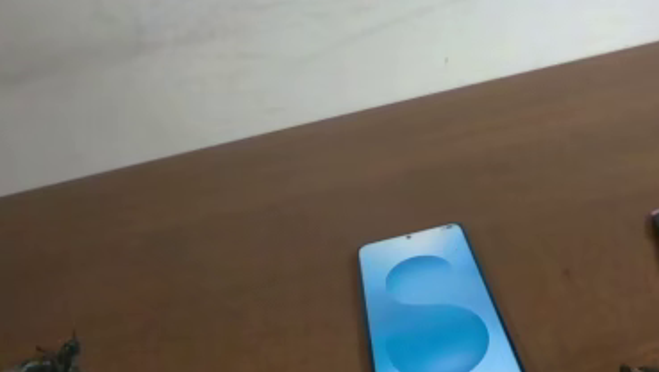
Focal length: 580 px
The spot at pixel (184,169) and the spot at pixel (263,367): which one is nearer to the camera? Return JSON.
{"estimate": "spot at pixel (263,367)"}
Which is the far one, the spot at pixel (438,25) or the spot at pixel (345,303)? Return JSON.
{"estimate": "spot at pixel (438,25)"}
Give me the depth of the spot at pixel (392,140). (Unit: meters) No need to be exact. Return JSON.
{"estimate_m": 0.55}
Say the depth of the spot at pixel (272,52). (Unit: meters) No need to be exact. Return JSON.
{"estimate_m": 0.60}
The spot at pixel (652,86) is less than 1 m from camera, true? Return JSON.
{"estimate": true}
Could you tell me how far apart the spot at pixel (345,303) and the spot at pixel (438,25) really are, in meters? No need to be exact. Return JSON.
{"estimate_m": 0.34}
